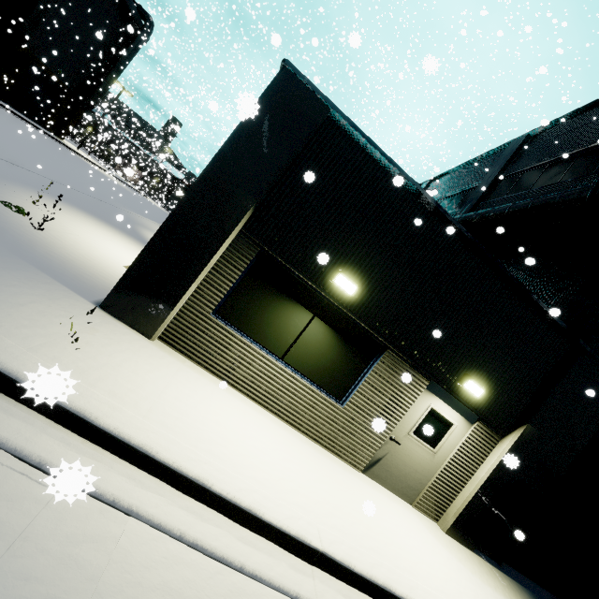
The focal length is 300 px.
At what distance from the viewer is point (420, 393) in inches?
239

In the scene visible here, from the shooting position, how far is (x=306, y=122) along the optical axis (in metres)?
4.92

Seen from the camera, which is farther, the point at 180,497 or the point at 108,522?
the point at 180,497

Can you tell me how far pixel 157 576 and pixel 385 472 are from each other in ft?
16.8

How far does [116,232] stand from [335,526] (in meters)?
11.0

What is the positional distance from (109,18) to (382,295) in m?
42.7

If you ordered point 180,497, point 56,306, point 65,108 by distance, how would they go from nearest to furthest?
point 180,497 → point 56,306 → point 65,108

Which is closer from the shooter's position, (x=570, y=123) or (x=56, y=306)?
(x=56, y=306)

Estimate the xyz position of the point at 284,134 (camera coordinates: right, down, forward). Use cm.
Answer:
(-25, -270, 489)

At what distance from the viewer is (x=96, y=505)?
240 cm

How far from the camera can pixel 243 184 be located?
489cm

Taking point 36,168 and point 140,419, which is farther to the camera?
point 36,168

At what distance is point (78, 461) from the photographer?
35.7 inches

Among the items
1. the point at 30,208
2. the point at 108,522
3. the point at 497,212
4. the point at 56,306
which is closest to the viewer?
the point at 108,522

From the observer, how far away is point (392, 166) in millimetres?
5195

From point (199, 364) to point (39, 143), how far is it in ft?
81.5

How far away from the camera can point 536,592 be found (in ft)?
22.7

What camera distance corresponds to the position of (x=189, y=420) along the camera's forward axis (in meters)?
3.73

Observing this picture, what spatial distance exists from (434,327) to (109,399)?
18.0 ft

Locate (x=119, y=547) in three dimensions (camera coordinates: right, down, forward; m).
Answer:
(-1.35, 1.86, 2.24)

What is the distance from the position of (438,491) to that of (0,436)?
737 cm

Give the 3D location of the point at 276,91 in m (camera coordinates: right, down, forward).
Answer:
(-0.37, -3.34, 4.80)

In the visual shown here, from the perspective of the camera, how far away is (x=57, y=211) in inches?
311
